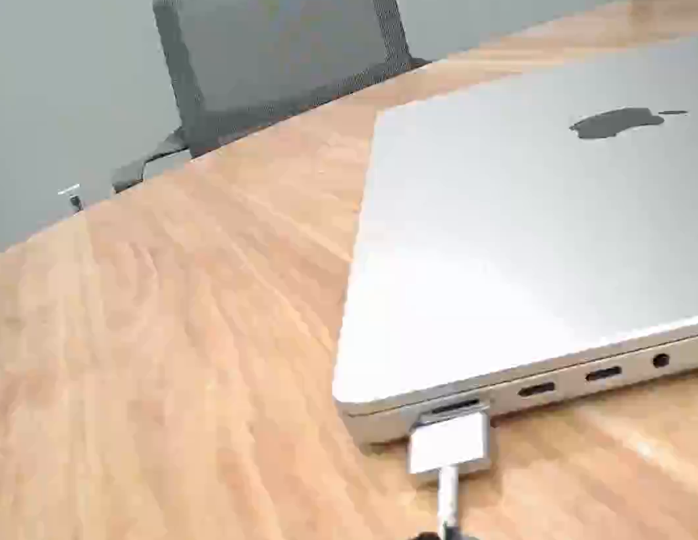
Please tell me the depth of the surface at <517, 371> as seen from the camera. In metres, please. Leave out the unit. 0.139
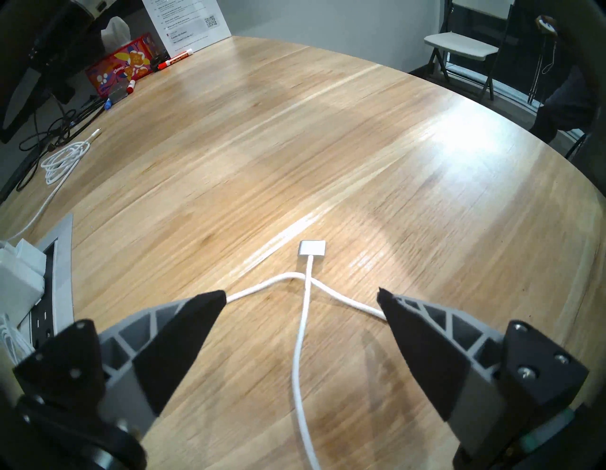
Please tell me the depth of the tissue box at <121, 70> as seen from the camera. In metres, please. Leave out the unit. 0.574
